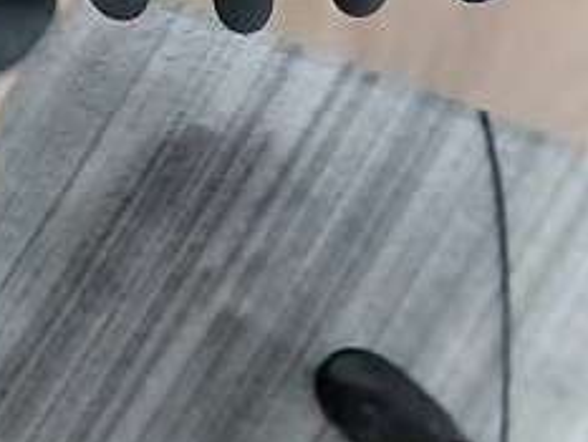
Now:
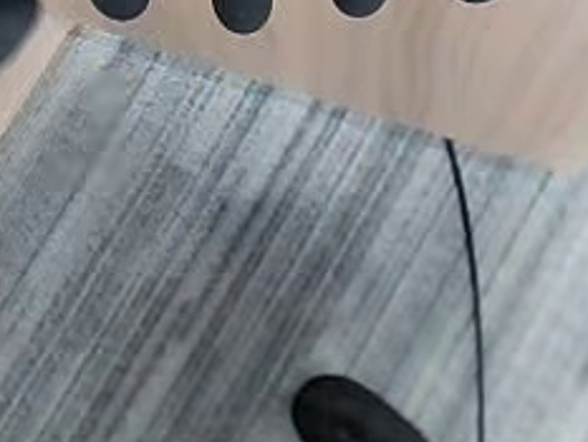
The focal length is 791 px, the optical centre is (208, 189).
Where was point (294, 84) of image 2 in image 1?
[324, 46]
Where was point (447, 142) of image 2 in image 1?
[481, 114]
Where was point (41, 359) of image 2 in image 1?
[58, 322]
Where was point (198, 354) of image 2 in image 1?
[220, 322]
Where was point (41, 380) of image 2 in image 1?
[56, 343]
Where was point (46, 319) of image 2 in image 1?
[63, 281]
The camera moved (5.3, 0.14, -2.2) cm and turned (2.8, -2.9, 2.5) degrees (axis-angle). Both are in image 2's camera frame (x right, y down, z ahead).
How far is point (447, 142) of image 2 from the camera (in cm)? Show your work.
Match in image 1: (481, 114)
Lens distortion: small
With the camera's turn undone = (481, 114) rotated by (-2.8, 2.9, -2.5) degrees = (523, 139)
Disparity in x = 523 - 447 = 76 px
Pixels from centre = 523 - 208 = 315 px
Depth = (focal length · move right - pixels from centre · move ahead) / disparity = (791 · 5.3 - 315 · (-2.2)) / 76 = (4192.3 - (-693)) / 76 = 4885.3 / 76 = 64.3 cm
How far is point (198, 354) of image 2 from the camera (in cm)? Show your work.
Match in image 1: (220, 322)
Lens distortion: small
With the camera's turn undone = (220, 322) rotated by (-2.8, 2.9, -2.5) degrees = (267, 361)
Disparity in x = 267 - 198 = 69 px
Pixels from centre = 267 - 208 = 59 px
Depth = (focal length · move right - pixels from centre · move ahead) / disparity = (791 · 5.3 - 59 · (-2.2)) / 69 = (4192.3 - (-129.8)) / 69 = 4322.1 / 69 = 62.6 cm
